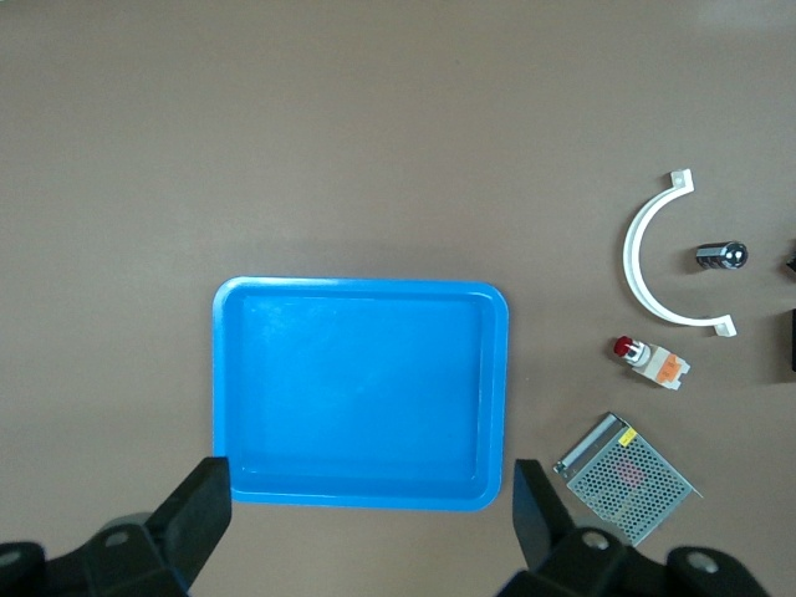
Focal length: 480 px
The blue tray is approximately 33.2 cm in width.
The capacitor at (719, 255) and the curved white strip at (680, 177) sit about 9.8 cm from each other.
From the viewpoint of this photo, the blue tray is 57.6 cm away.
